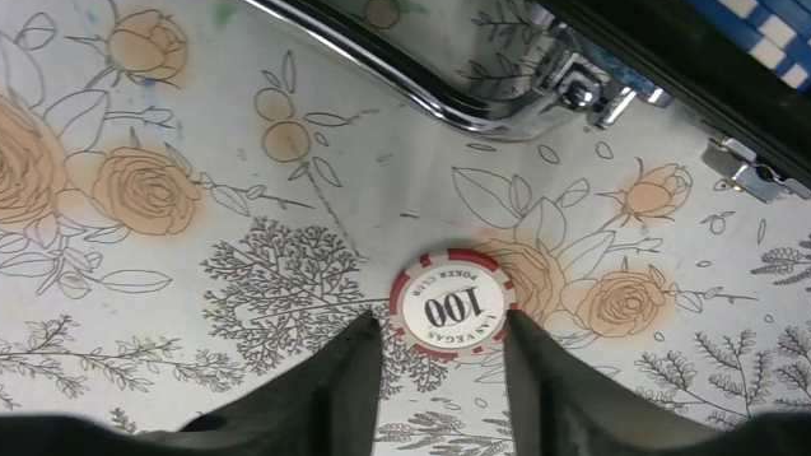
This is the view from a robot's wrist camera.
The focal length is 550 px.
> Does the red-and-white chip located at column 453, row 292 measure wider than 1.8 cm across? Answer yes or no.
yes
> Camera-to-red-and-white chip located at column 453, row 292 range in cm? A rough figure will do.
Its depth is about 17 cm.
